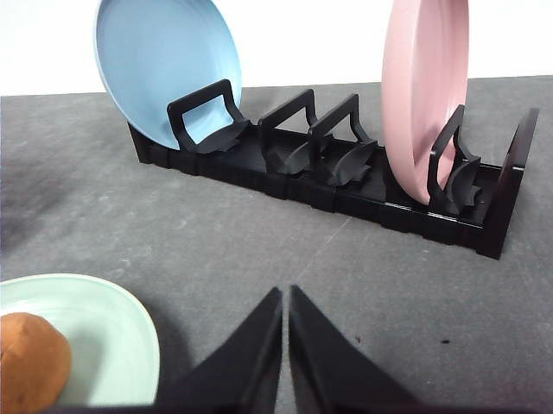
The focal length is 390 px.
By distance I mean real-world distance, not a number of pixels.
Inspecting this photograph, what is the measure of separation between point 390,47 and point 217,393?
236 millimetres

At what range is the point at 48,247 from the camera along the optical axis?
0.351 metres

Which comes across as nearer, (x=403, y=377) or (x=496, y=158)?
(x=403, y=377)

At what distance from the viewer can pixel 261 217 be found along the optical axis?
0.367 meters

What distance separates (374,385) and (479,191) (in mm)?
331

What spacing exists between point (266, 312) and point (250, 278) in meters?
0.199

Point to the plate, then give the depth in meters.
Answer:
[104,332], 0.258 meters

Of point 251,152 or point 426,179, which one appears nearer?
point 426,179

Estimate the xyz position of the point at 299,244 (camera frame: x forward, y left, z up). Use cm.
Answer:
(33.0, -1.3, -3.3)

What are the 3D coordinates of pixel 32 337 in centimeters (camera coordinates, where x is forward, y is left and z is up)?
(20.5, 13.2, -6.9)

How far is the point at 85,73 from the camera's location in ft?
2.433

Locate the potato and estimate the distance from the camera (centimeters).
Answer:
(30, 363), 19.8 centimeters

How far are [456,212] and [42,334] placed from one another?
29.4 centimetres

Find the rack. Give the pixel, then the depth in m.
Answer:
[346, 177], 0.378 m

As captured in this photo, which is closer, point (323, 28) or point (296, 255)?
point (296, 255)

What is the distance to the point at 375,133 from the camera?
509 millimetres

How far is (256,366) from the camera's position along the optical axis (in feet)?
0.257

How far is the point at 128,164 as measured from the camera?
48.1cm

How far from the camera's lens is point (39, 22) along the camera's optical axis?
70.0 cm

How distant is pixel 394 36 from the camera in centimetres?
24.6
